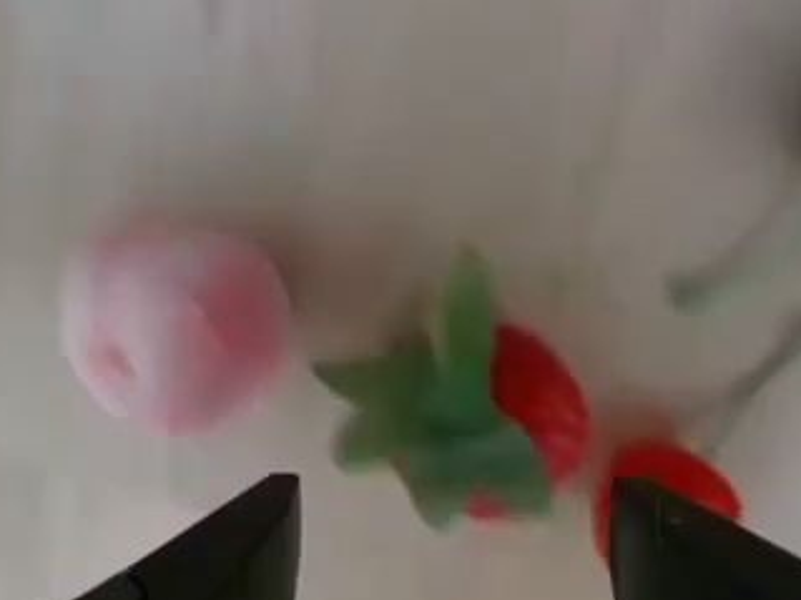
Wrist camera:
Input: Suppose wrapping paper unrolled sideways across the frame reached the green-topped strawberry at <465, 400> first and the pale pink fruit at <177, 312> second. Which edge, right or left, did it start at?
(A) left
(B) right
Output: B
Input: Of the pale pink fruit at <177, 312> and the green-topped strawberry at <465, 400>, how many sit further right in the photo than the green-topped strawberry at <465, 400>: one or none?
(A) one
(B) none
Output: B
